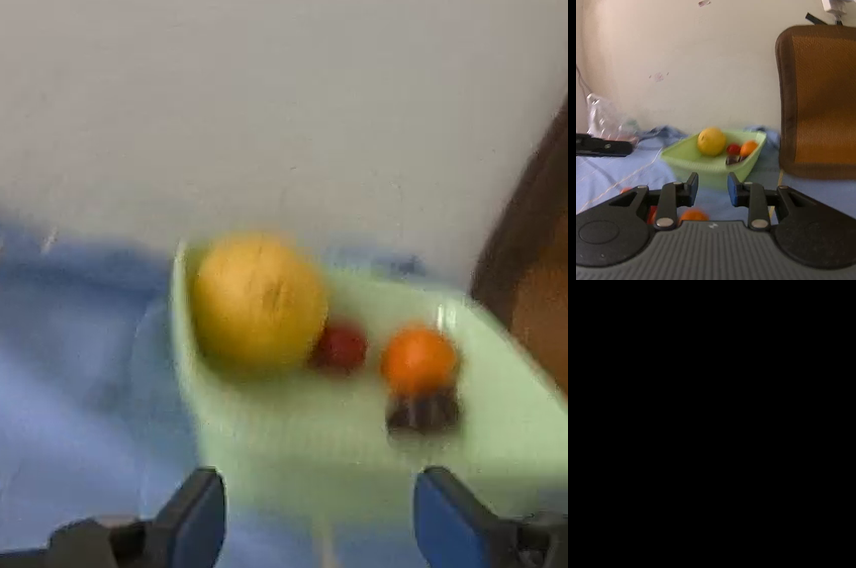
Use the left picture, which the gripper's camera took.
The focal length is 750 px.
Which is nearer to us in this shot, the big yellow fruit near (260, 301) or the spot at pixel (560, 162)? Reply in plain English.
Comparing the big yellow fruit near (260, 301) with the spot at pixel (560, 162), the nearer to the camera is the big yellow fruit near (260, 301).
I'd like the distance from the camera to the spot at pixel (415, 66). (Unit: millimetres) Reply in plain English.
Seen from the camera, the spot at pixel (415, 66) lies at a depth of 399 mm.
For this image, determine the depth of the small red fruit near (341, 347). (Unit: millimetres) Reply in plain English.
In camera coordinates, the small red fruit near (341, 347) has a depth of 382 mm.
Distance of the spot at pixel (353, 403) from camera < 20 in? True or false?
True
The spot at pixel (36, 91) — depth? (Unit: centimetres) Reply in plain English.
The distance from the camera to the spot at pixel (36, 91) is 36.0 cm.
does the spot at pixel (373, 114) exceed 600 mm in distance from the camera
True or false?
False
